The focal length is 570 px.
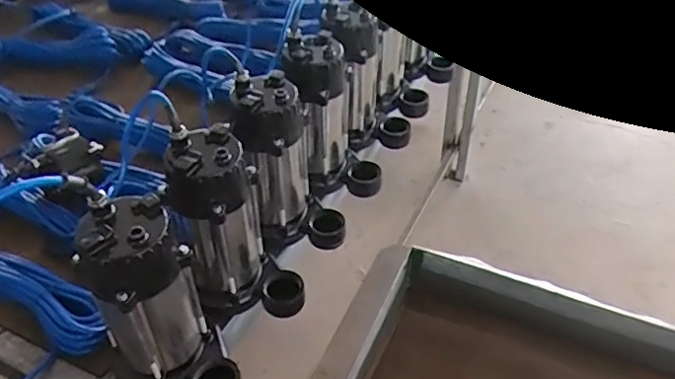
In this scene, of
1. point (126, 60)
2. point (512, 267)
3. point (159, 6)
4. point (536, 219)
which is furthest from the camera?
point (536, 219)

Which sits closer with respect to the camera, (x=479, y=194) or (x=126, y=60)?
(x=126, y=60)

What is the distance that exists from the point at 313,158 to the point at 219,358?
1.135 ft

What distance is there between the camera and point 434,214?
2011 millimetres

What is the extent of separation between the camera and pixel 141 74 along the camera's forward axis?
49.32 inches

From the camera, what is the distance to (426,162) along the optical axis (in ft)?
7.421

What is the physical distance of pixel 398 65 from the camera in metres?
1.078

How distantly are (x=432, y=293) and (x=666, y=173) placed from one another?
6.148ft

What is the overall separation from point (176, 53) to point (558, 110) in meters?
1.822

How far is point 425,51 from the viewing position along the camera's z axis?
1.205 metres

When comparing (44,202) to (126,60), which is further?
(126,60)

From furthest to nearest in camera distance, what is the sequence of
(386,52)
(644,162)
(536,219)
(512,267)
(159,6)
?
(644,162) → (536,219) → (512,267) → (159,6) → (386,52)

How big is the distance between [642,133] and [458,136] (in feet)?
3.252

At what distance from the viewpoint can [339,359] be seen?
694 mm

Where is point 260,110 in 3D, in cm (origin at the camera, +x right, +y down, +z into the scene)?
(-9.6, -9.8, 70.4)

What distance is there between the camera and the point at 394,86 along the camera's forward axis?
1.097 m

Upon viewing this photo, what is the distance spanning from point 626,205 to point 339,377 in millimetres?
1869

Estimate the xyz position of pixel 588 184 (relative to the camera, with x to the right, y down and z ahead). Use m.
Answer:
(1.000, -0.022, 2.265)

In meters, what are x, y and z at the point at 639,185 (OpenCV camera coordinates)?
(1.200, -0.018, 2.256)

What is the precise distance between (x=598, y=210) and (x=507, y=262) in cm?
49.5

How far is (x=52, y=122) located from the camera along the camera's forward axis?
3.546 feet

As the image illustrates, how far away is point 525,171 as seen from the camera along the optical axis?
7.577ft

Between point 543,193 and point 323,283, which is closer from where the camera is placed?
point 323,283
